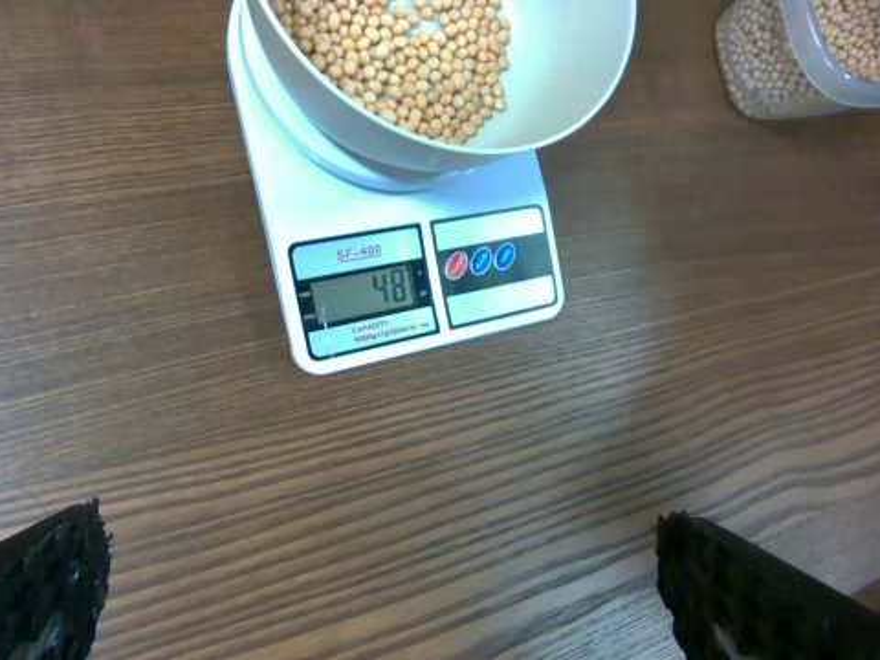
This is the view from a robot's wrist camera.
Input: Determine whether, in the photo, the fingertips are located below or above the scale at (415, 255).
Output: The fingertips appear below the scale at (415, 255) in the photo.
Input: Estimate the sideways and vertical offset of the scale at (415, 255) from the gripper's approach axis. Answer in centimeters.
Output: You'd move 0.8 centimeters to the right and 2.4 centimeters down.
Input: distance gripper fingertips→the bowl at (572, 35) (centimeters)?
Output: Approximately 26.3 centimeters.
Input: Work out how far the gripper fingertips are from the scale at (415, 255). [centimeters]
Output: 21.1 centimeters from the fingertips.
